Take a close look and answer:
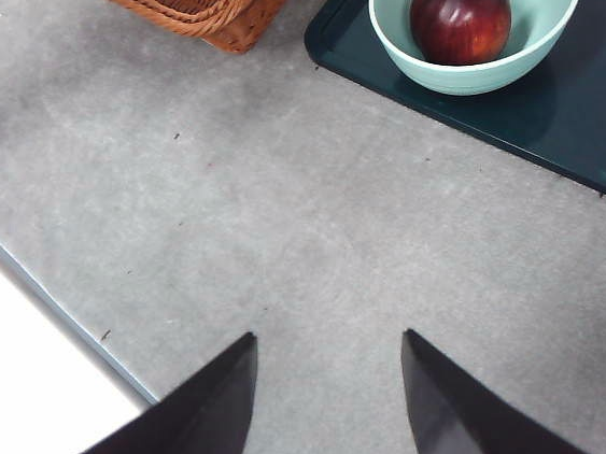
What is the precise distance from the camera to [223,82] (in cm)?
39.6

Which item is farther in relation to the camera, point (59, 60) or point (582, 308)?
point (59, 60)

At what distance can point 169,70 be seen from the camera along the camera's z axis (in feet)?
1.374

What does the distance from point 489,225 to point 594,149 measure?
0.076 m

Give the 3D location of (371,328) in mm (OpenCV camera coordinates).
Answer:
(41, 61, 287)

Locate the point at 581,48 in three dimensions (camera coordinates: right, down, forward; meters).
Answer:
(0.179, -0.115, 0.306)

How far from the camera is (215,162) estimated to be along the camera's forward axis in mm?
368

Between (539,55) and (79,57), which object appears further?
(79,57)

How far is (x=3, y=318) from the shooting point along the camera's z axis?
0.378 metres

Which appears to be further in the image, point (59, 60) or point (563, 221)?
point (59, 60)

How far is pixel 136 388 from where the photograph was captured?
32.5 centimetres

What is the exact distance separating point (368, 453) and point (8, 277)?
1.006ft

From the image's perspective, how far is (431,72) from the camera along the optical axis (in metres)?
0.267

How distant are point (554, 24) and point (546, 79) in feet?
0.136

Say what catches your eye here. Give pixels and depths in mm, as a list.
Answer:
- plum (459, 18): 280 mm

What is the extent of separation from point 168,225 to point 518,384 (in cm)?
25.3

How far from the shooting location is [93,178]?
40.2 centimetres

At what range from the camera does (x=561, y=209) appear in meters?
0.278
